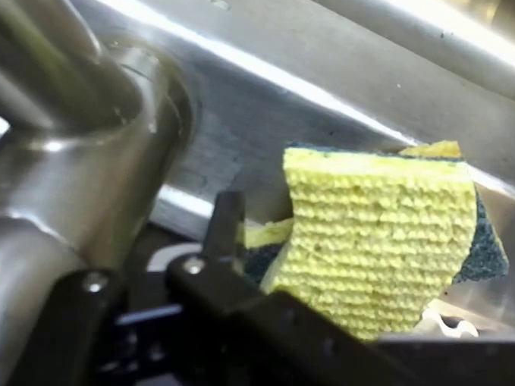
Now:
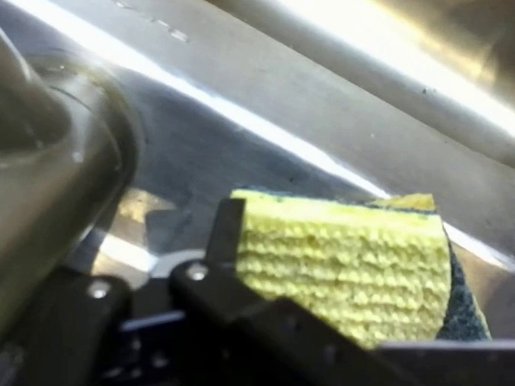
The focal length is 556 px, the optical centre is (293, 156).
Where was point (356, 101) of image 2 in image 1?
[380, 52]
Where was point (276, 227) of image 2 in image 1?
[326, 180]
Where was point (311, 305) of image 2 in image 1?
[356, 243]
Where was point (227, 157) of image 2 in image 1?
[272, 116]
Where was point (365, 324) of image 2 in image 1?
[402, 256]
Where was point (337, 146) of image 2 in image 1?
[369, 100]
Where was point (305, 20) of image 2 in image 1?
out of view
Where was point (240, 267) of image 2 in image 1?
[295, 214]
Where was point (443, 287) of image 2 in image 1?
[469, 222]
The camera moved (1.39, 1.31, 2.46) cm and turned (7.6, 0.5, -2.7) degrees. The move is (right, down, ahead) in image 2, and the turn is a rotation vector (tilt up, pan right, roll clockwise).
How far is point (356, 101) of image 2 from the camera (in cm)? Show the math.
Same point in image 1: (380, 52)
Lens distortion: small
Corrected for the turn = (380, 52) rotated by (-7.6, -0.5, 2.7) degrees = (377, 131)
Parallax in y = 131 − 101 = 30 px
Pixels from centre = 131 − 156 = -25 px
Depth = (focal length × move down − pixels from centre × move ahead) / parallax = (556 × 1.31 − (-25) × 2.46) / 30 = (728.36 − (-61.5)) / 30 = 789.86 / 30 = 26.3 cm
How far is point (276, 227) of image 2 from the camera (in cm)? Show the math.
Same point in image 1: (326, 180)
Lens distortion: small
Corrected for the turn = (326, 180) rotated by (-7.6, -0.5, 2.7) degrees = (319, 256)
Parallax in x = 319 − 276 = 43 px
Pixels from centre = 319 − 293 = 26 px
Depth = (focal length × move right − pixels from centre × move ahead) / parallax = (556 × 1.39 − 26 × 2.46) / 43 = (772.84 − 63.96) / 43 = 708.88 / 43 = 16.5 cm
